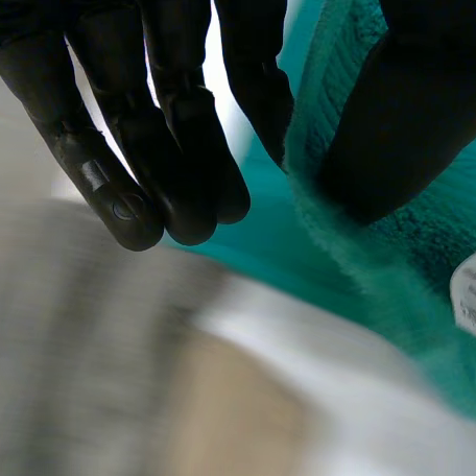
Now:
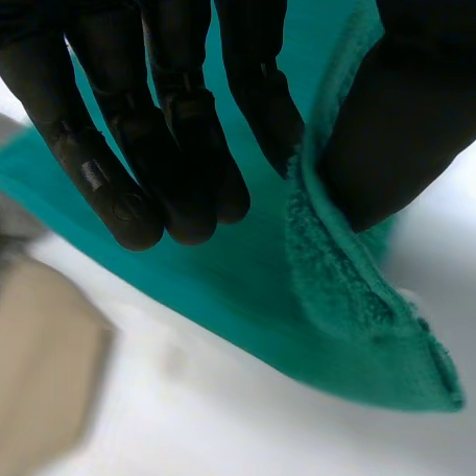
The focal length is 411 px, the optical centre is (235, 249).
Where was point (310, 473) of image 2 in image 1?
out of view
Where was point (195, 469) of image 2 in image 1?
out of view
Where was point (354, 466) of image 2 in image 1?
out of view
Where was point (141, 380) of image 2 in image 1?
[352, 469]
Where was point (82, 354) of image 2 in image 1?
[276, 436]
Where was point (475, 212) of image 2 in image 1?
out of view
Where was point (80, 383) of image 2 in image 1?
[278, 469]
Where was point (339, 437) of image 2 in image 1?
out of view
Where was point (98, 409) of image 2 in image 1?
out of view
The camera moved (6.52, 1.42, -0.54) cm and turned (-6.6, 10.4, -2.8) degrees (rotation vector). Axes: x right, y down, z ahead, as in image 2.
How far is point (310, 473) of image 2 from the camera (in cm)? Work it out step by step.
In image 1: out of view, so can't triangulate
Depth ≈ 17.2 cm
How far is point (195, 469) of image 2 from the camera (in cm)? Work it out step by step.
In image 1: out of view, so can't triangulate
Depth ≈ 19.5 cm
